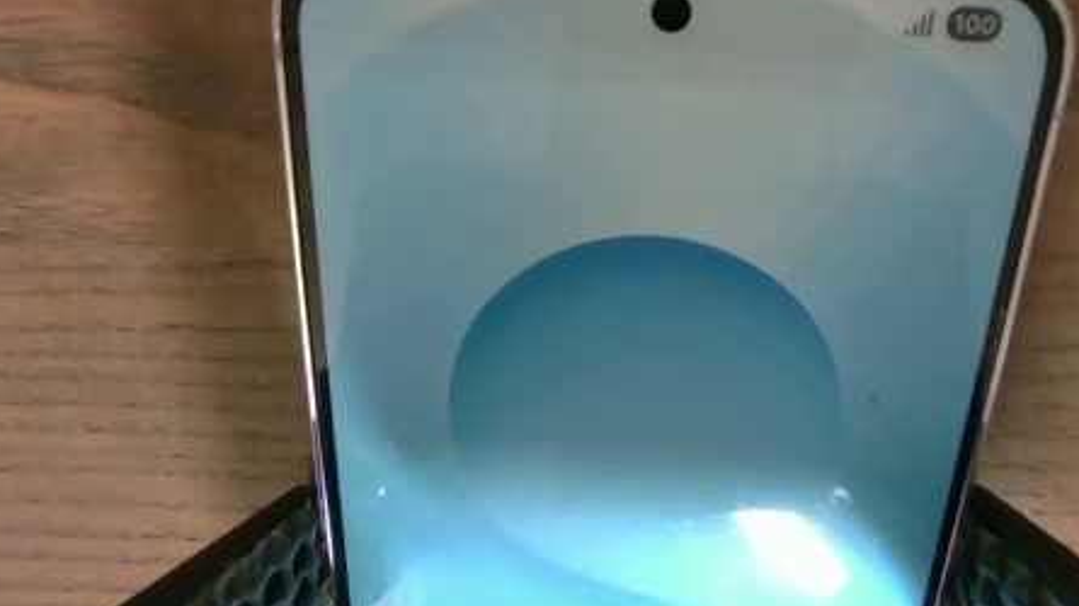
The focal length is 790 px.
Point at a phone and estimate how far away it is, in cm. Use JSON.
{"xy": [665, 156], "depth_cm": 7.2}
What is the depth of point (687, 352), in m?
0.08
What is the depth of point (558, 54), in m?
0.07
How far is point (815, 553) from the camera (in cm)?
8.7
